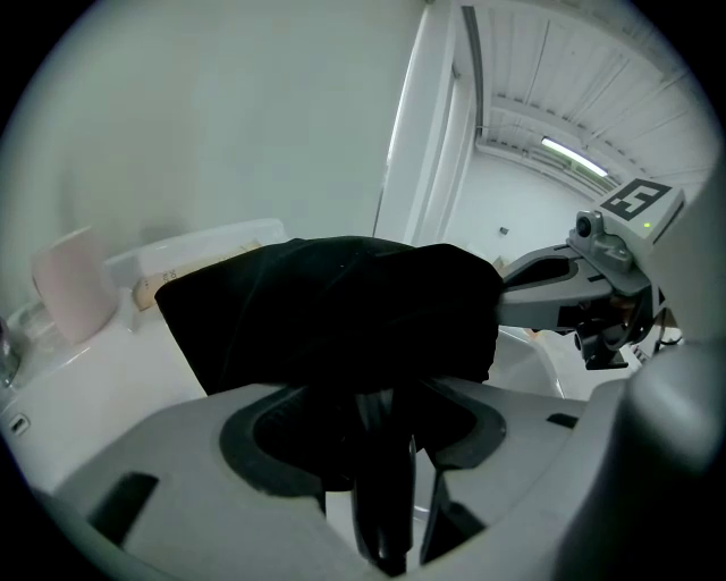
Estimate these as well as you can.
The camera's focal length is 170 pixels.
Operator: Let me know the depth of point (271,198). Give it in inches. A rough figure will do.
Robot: Maybe 17 inches.
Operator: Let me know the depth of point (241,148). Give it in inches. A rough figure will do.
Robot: Maybe 11 inches.
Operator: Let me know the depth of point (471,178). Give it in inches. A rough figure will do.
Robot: Maybe 111 inches.
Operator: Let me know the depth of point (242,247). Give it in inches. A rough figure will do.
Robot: Maybe 10 inches.
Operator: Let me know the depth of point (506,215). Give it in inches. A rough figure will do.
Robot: Maybe 106 inches.
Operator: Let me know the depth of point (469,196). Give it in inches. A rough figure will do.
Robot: Maybe 116 inches.
